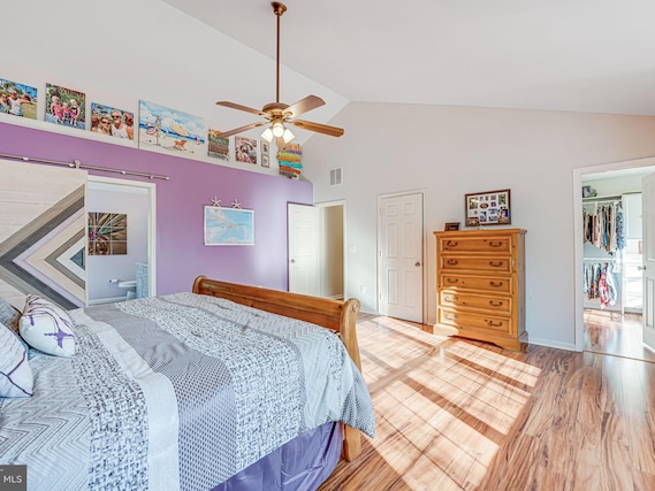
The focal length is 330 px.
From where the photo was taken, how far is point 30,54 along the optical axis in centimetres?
327

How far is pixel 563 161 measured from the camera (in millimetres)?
3650

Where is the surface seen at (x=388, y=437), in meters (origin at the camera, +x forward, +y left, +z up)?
(2.01, -0.36, -1.15)

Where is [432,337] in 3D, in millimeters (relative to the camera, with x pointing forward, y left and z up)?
(4054, -1246, -1102)

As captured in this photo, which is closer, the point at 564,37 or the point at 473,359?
the point at 564,37

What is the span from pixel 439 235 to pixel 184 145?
142 inches

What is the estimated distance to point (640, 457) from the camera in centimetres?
183

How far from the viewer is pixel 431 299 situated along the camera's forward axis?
4.65m

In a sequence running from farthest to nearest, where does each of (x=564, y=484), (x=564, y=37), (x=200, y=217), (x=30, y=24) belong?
(x=200, y=217)
(x=30, y=24)
(x=564, y=37)
(x=564, y=484)

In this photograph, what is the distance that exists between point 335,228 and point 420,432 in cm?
490

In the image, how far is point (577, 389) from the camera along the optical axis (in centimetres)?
264

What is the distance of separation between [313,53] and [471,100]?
6.15ft

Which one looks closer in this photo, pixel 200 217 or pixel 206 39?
pixel 206 39

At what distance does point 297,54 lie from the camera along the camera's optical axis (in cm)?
357

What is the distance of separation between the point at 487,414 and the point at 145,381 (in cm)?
215

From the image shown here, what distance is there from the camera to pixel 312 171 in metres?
6.07

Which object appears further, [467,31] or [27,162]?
[27,162]

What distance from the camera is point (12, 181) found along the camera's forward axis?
316 centimetres

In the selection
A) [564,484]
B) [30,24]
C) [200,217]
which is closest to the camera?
[564,484]

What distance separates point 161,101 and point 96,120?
837mm

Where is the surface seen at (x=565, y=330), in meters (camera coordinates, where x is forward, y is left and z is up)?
(3.67, -2.54, -0.91)

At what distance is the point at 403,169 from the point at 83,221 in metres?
4.11

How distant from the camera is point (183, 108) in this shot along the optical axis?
14.8 feet
